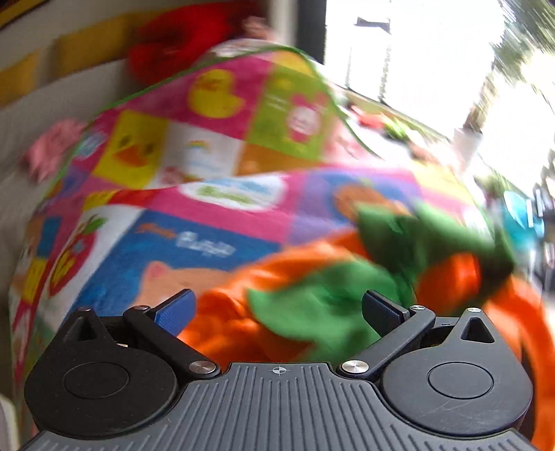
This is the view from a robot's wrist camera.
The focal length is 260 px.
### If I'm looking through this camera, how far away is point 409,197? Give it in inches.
14.5 in

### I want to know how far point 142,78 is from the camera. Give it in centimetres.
79.8 cm

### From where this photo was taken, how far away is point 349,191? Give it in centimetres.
36.4 cm

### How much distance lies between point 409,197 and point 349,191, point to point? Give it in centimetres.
10.3 cm

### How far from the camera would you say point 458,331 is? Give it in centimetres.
6.7 cm

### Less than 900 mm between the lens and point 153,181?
yes

